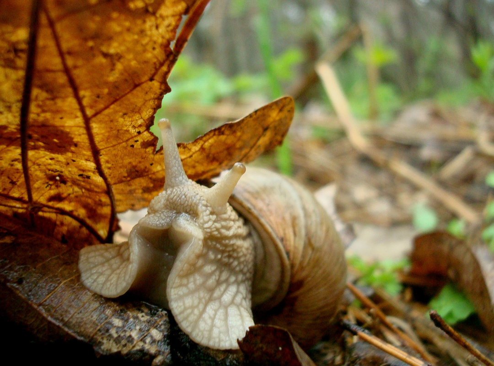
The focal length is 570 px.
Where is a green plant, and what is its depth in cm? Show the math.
Pixel: (380, 273)
Opposite edges: (348, 263), (397, 278)
Size in the image = √((397 − 348)² + (278 − 263)²) = 51 px
Real size ≈ 1.7 cm
Depth = focal length × real size ÷ size in the image = 570 × 1.7 ÷ 51 = 19.0 cm
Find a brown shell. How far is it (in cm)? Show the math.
Pixel: (296, 254)
Opposite edges: (266, 170), (319, 339)
Size in the image = √((319 − 266)² + (339 − 170)²) = 177 px
Real size ≈ 4.2 cm
Depth = focal length × real size ÷ size in the image = 570 × 4.2 ÷ 177 = 13.5 cm
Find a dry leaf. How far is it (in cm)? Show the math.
Pixel: (238, 140)
Opposite edges: (184, 168), (294, 109)
Size in the image = √((294 − 184)² + (168 − 109)²) = 125 px
Real size ≈ 3.0 cm
Depth = focal length × real size ÷ size in the image = 570 × 3.0 ÷ 125 = 13.7 cm
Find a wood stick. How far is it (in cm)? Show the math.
Pixel: (379, 156)
Opposite edges: (315, 68), (473, 222)
Size in the image = √((473 − 315)² + (222 − 68)²) = 221 px
Real size ≈ 11.3 cm
Depth = focal length × real size ÷ size in the image = 570 × 11.3 ÷ 221 = 29.1 cm
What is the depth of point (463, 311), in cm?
15.5
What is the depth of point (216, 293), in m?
0.13
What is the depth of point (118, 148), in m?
0.12
